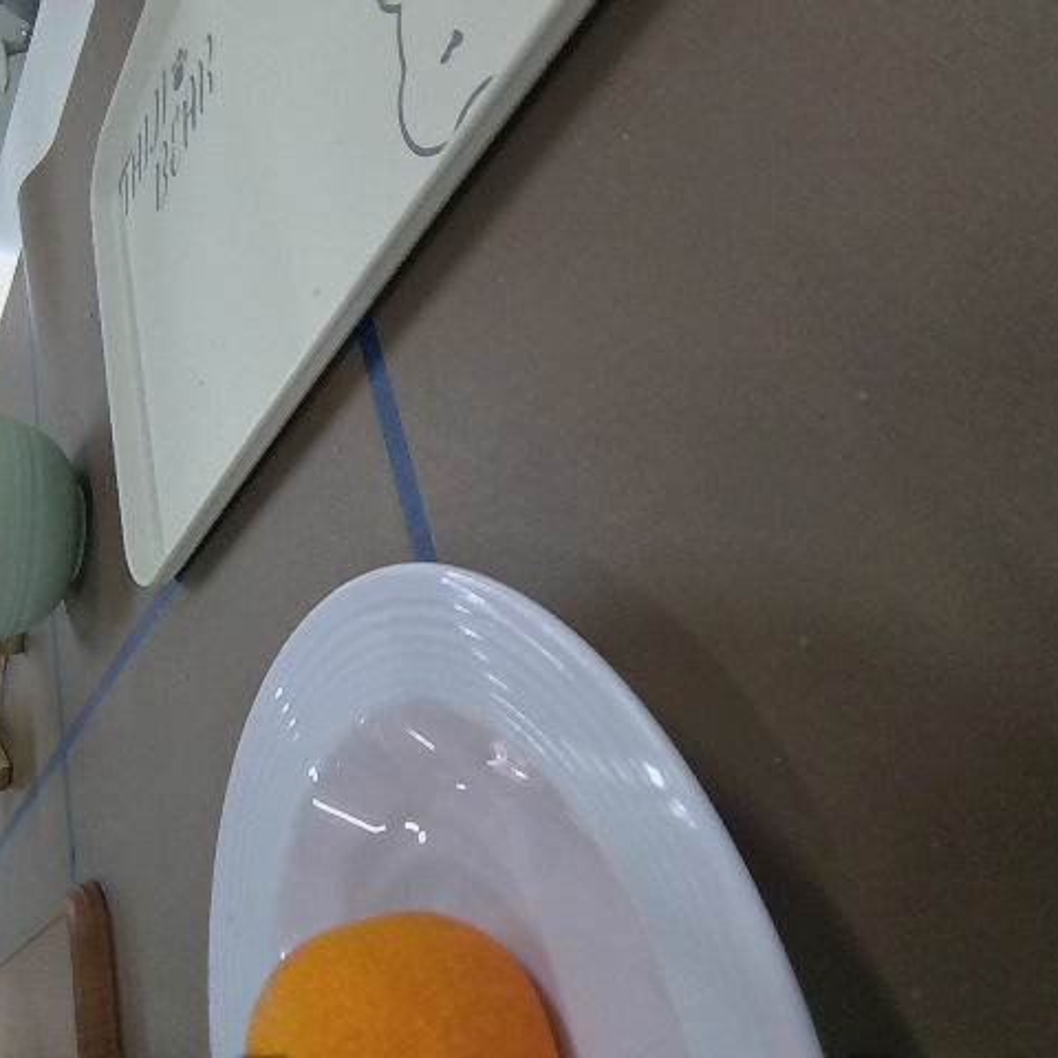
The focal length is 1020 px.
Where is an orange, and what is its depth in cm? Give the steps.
Location: (406, 981)
Endpoints: (267, 984), (532, 984)
Apparent size = 532 - 267 = 265 px
Actual size ~ 5.5 cm
Distance from the camera = focal length * actual size / apparent size = 1020 * 5.5 / 265 = 21.2 cm
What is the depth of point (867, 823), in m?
0.164
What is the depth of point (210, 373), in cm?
41.8
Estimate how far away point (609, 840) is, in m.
0.169
